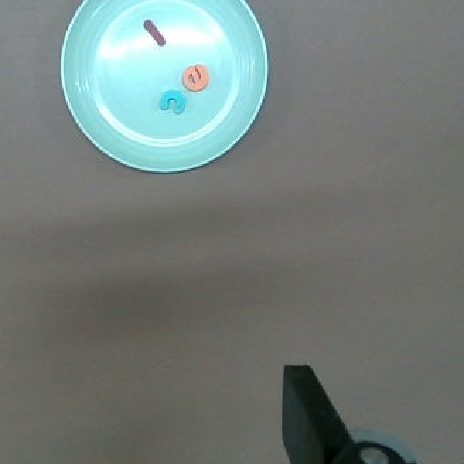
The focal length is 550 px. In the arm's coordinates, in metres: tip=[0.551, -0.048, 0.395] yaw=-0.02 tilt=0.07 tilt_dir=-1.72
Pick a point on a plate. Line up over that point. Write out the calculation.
Plate: at (163, 50)
Going straight down, the gripper lands at: (150, 170)
Offset right in the image ≈ 0.015 m
Offset up in the image ≈ 0.119 m
Image right, in the arm's axes = (cos(yaw), sin(yaw)) = (cos(-0.02), sin(-0.02)) = (1.000, -0.020)
Image up, in the arm's axes = (-sin(yaw), cos(yaw)) = (0.020, 1.000)
Move = offset right × image right + offset up × image up = 0.015 × (1.000, -0.020) + 0.119 × (0.020, 1.000) = (0.017, 0.119) m
Target = tip + move = (0.551, -0.048) + (0.017, 0.119) = (0.568, 0.071) m
Length of the move = √(0.017² + 0.119²) = 0.120 m
Lined up to begin with (within 0.02 m)? 0.120 ≥ 0.02, so no
